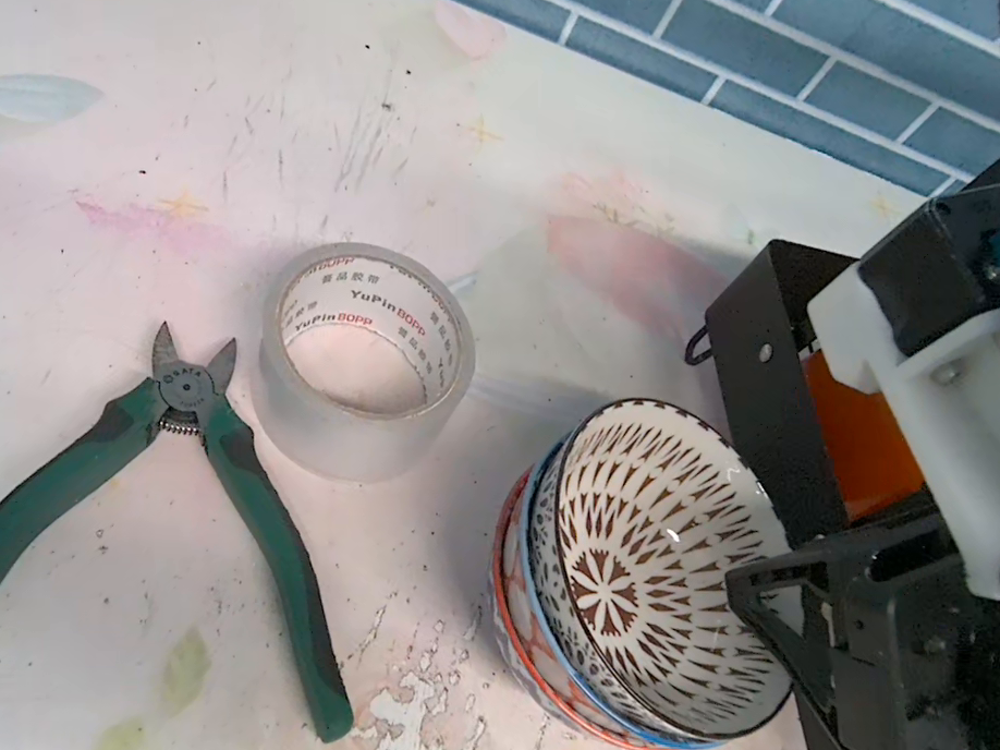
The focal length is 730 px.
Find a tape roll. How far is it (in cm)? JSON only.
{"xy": [364, 340], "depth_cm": 36.7}
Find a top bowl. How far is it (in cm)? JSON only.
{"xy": [662, 504], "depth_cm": 30.1}
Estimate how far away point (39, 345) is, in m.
0.319
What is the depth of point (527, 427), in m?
0.372
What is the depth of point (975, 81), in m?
0.541
